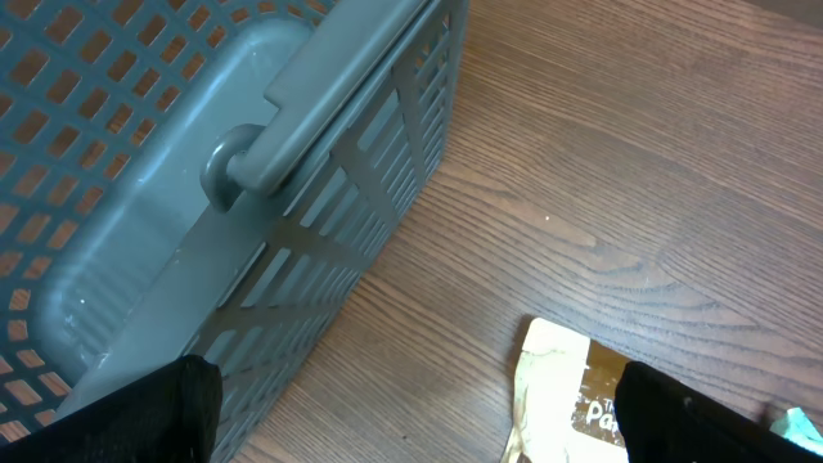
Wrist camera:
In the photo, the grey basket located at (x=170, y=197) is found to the left of the gripper.
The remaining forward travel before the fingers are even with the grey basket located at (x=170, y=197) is 28.2 cm.
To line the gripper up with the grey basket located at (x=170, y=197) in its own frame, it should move 22.1 cm left and 6.6 cm down.
